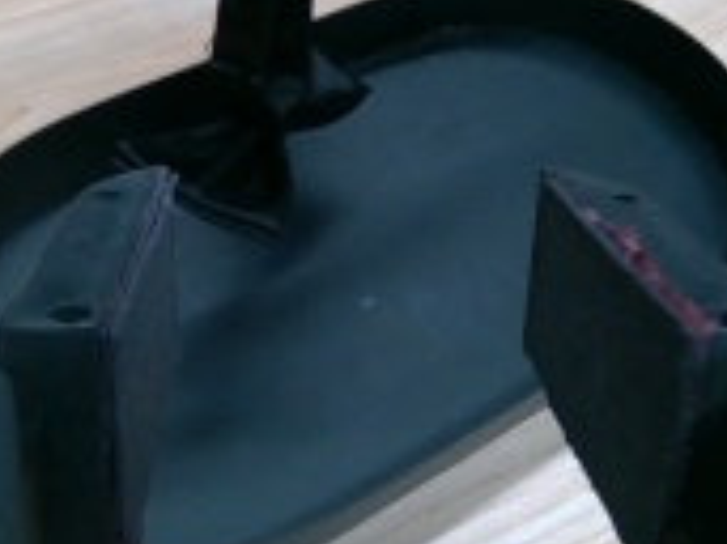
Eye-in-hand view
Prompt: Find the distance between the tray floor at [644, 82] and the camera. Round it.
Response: 15 in

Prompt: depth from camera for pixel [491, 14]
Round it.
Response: 15 in

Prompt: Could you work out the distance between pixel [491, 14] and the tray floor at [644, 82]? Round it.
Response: 3 in

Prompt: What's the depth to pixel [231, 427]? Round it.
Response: 11 in

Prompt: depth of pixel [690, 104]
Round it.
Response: 15 in

